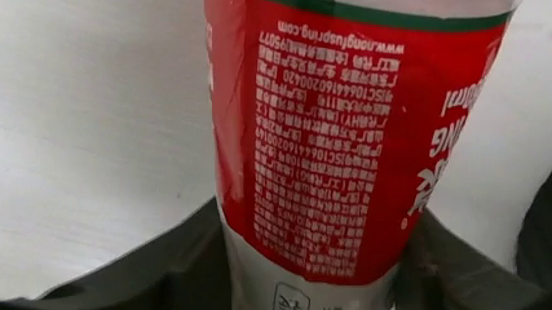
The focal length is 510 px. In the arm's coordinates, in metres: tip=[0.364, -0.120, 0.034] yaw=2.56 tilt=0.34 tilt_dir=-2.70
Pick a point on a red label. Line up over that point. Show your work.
Red label: at (347, 137)
Where the gripper would land: (318, 197)
Gap right in the image: about -0.001 m
Gap up in the image: about 0.052 m
Image right, in the arm's axes = (cos(yaw), sin(yaw)) = (cos(2.56), sin(2.56)) = (-0.836, 0.549)
Image up, in the arm's axes = (-sin(yaw), cos(yaw)) = (-0.549, -0.836)
Move = gap right * image right + gap up * image up = -0.001 * (-0.836, 0.549) + 0.052 * (-0.549, -0.836) = (-0.028, -0.044) m
Goal = tip + move = (0.364, -0.120) + (-0.028, -0.044) = (0.336, -0.164) m
Distance to move = sqrt((-0.028)^2 + (-0.044)^2) = 0.052 m
Already lined up (within 0.02 m)? 0.052 >= 0.02, so no
